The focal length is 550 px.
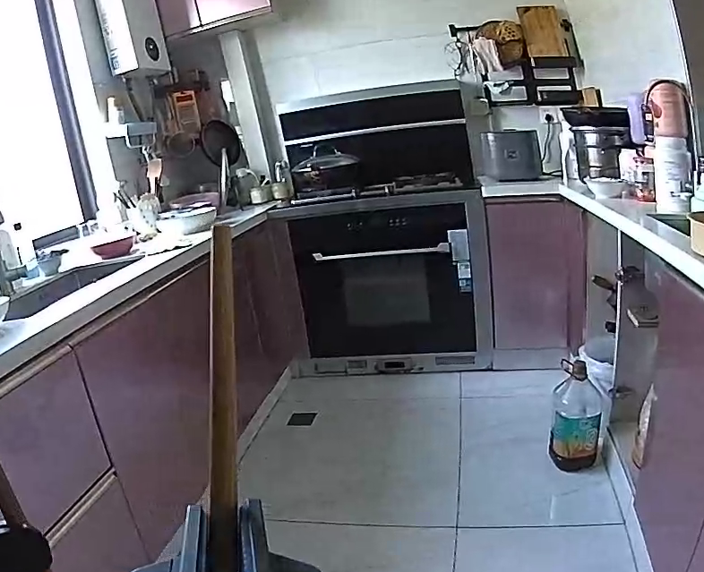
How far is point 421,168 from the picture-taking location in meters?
2.635

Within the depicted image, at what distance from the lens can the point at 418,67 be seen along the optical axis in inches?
104.92

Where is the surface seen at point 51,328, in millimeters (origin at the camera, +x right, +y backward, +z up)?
(-607, -999, -74)

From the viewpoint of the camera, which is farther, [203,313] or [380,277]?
[380,277]

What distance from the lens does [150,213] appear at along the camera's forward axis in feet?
7.223

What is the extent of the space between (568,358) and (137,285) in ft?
6.052

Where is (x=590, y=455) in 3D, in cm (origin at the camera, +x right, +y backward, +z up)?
(80.6, -162.6, -50.1)

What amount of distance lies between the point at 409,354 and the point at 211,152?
4.698 ft

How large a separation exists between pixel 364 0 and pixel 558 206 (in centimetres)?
141.4

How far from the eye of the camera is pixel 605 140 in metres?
1.793

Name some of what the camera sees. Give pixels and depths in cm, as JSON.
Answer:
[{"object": "oil bottle", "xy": [574, 426], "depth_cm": 161.6}]

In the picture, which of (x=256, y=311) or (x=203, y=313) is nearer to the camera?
(x=203, y=313)

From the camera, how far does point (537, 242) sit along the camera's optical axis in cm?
224.4

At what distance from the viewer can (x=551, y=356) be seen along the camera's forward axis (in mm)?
2369

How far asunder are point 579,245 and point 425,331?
0.800 meters

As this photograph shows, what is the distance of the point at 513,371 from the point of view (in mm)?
2416

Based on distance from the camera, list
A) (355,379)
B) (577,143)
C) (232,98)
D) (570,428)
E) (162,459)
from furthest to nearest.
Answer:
(232,98), (355,379), (577,143), (570,428), (162,459)

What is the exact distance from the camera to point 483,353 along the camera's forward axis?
95.72 inches
